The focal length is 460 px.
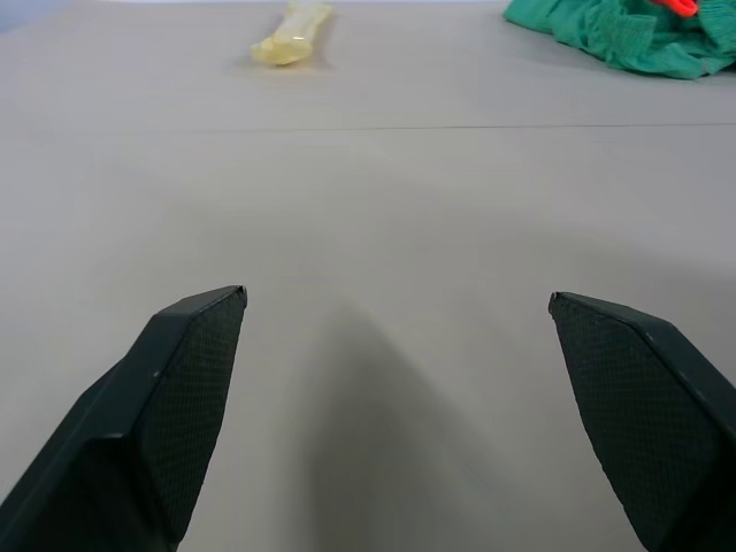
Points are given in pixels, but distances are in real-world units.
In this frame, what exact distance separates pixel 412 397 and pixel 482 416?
18 millimetres

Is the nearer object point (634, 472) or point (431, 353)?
point (634, 472)

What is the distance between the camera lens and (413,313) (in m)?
0.140

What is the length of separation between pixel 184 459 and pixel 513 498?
0.068 m

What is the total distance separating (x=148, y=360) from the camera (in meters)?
0.064

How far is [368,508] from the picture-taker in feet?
0.321

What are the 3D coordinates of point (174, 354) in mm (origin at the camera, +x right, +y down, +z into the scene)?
(-28, 11, 66)

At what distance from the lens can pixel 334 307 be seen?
0.465ft

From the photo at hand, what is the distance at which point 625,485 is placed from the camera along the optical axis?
0.236ft

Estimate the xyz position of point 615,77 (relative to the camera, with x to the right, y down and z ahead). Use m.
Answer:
(0.178, -0.145, 0.322)

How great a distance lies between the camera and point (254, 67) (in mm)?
329

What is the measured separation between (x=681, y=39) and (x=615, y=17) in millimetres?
51

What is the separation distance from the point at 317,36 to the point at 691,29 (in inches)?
11.32

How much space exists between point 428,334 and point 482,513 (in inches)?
2.04

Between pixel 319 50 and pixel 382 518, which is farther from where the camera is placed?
pixel 319 50

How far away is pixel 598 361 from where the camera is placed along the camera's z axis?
8.1 centimetres

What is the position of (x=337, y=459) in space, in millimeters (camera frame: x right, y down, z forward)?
(-7, 43, 106)

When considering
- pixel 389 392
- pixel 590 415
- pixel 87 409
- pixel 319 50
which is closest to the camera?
pixel 87 409

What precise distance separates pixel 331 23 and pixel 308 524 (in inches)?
17.47

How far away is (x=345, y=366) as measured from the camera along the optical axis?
12.6 centimetres

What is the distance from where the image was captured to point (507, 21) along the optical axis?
459mm

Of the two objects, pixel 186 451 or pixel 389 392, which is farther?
pixel 389 392

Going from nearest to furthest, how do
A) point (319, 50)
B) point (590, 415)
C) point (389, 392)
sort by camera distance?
1. point (590, 415)
2. point (389, 392)
3. point (319, 50)
